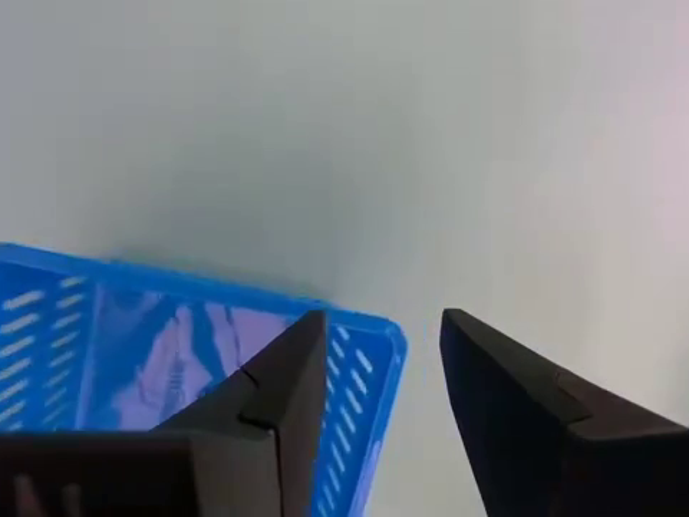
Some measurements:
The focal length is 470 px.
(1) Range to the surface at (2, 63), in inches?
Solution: 6in.
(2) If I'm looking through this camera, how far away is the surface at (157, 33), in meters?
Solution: 0.16m.
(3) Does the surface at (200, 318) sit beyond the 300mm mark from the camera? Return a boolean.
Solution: False
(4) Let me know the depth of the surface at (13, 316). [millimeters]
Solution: 143mm.
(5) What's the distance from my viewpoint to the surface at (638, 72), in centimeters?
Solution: 18cm.
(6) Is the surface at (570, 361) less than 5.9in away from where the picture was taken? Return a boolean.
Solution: False
